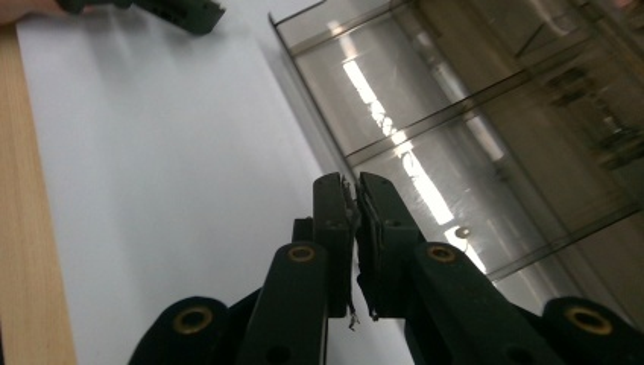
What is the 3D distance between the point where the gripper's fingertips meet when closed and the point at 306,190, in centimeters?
5.2

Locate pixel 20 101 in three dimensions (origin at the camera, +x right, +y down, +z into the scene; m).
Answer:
(-0.187, -0.050, 0.204)

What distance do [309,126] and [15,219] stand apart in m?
0.180

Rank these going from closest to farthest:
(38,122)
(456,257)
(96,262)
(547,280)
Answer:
(456,257), (547,280), (96,262), (38,122)

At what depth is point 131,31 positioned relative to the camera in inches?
7.82

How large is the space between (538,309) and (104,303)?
0.195 meters

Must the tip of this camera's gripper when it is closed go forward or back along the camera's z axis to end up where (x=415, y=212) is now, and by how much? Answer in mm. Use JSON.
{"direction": "forward", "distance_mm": 42}

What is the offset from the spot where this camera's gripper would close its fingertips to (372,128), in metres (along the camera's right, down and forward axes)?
(0.017, -0.034, 0.055)

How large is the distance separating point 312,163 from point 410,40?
88 millimetres

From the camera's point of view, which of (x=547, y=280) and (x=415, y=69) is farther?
(x=415, y=69)

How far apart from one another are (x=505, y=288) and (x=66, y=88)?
25.4 cm

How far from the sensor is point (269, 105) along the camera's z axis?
177 mm

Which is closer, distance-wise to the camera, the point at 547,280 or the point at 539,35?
the point at 539,35

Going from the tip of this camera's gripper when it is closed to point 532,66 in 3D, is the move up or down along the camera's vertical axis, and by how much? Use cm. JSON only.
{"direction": "up", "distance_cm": 5.1}

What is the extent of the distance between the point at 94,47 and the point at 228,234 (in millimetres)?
146

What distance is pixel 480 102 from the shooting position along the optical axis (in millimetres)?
163

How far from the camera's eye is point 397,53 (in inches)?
7.01

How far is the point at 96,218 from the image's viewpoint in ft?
0.549

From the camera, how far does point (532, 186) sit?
153 millimetres

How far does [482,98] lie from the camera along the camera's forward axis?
0.162 metres

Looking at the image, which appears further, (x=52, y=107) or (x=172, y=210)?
(x=52, y=107)

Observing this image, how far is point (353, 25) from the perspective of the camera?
0.611 ft

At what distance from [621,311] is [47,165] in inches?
11.13

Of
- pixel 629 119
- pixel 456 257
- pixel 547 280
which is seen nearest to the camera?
pixel 456 257

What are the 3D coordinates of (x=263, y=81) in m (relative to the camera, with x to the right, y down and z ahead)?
(-0.032, -0.055, 0.182)

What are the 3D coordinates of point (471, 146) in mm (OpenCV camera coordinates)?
(73, -17, 160)

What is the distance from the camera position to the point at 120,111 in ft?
0.603
